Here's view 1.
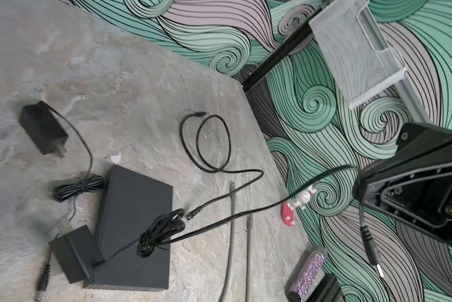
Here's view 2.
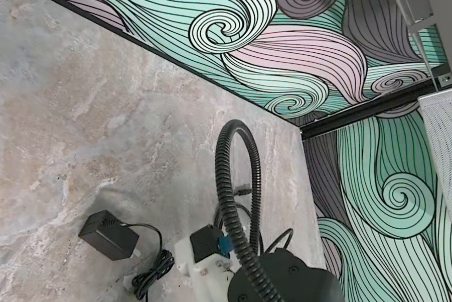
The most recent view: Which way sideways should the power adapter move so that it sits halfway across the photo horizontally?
Right.
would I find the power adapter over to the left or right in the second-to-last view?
Left.
